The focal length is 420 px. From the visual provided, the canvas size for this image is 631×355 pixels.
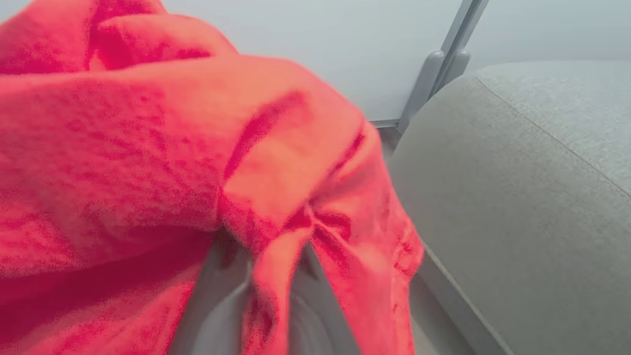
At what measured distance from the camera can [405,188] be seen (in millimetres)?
607

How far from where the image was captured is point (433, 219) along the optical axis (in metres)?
0.57

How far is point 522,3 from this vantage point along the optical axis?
84.4cm

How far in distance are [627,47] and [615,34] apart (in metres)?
0.10

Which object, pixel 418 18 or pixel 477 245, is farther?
pixel 418 18

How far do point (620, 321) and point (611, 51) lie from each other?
968mm

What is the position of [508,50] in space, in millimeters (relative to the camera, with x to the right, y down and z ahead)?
(409, -271, 924)

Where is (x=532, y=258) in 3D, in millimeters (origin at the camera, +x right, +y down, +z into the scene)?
(220, 82, 456)

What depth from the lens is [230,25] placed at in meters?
0.60

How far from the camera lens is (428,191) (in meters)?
0.57

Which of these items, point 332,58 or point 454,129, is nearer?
point 454,129

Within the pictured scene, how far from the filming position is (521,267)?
46.7cm

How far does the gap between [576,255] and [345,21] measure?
0.47 m

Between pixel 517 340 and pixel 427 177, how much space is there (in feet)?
0.69

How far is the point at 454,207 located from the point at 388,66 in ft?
1.20

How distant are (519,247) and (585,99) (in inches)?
7.11

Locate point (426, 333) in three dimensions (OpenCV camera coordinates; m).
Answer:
(0.151, 0.215, 0.611)

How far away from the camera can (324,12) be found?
2.154ft

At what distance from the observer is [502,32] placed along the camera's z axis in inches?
34.63

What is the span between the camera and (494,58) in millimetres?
926
